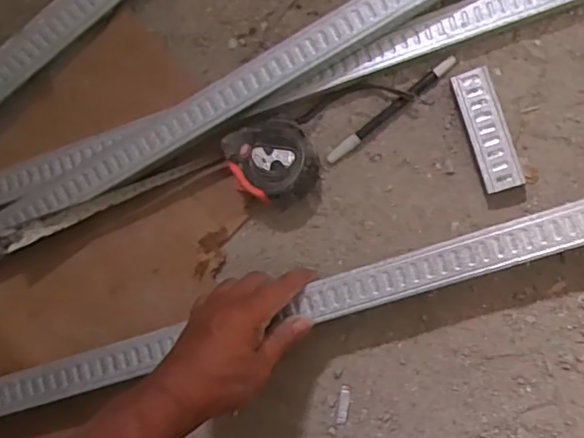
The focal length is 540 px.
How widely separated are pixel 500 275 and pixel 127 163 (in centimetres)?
36.0

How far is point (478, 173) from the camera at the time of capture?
1.564 feet

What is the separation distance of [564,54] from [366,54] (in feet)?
0.602

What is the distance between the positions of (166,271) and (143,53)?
0.695 feet

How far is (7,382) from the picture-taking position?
54.9 cm

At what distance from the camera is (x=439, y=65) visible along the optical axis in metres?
0.491

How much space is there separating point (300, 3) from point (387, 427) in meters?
0.414

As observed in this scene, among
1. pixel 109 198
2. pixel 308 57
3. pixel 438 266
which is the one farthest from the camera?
pixel 109 198

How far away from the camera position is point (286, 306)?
0.472 metres

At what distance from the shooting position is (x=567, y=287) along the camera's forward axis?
0.450 metres

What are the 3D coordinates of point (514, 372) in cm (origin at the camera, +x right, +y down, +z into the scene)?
(19.9, 13.7, 45.5)

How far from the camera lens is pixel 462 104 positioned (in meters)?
0.473

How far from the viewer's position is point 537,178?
0.463 m

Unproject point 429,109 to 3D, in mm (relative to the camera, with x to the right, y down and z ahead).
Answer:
(131, -103, 499)

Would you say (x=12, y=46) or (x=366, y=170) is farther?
(x=12, y=46)

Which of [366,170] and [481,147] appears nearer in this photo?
[481,147]

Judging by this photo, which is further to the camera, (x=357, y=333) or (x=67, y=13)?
(x=67, y=13)

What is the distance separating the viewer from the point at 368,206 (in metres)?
0.509

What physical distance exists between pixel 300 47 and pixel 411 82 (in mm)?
108

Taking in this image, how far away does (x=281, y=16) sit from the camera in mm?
545

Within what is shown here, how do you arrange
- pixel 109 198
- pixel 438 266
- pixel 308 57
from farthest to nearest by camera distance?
pixel 109 198, pixel 308 57, pixel 438 266

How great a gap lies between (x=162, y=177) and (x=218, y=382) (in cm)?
21.5

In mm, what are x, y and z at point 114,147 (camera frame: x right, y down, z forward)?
(-161, -66, 539)
